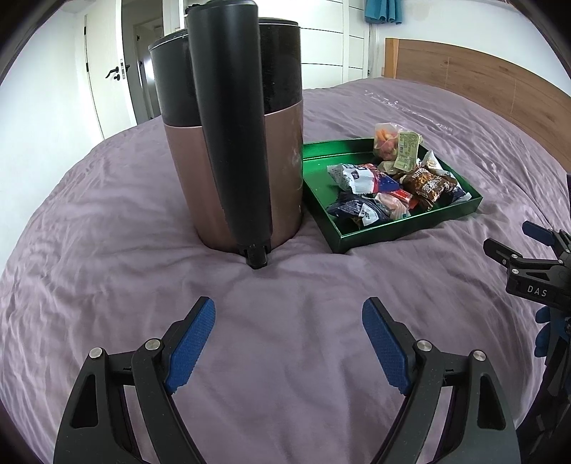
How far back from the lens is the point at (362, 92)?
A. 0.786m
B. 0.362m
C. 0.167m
A.
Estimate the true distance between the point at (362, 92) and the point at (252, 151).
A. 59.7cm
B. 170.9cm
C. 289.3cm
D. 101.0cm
D.
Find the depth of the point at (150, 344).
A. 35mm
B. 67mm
B.
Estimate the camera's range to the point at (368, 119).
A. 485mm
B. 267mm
A.
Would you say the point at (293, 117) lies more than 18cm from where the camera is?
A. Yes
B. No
B.
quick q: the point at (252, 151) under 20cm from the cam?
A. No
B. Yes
B.
